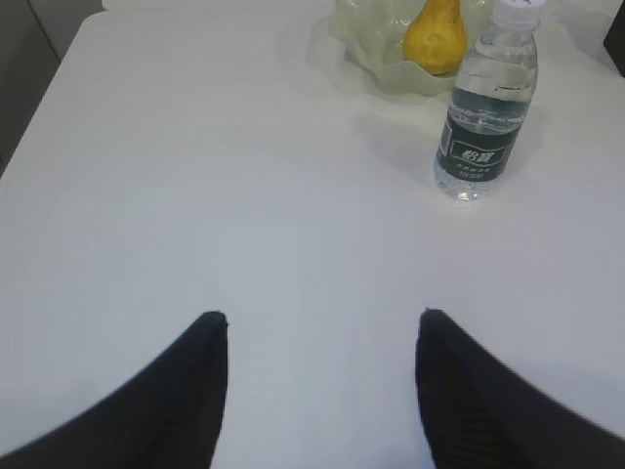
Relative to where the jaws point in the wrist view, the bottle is 4.6 cm up.
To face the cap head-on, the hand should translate 13.0 cm right and 8.0 cm up.
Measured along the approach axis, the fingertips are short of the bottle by 25.1 cm.
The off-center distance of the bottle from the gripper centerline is 12.5 cm right.
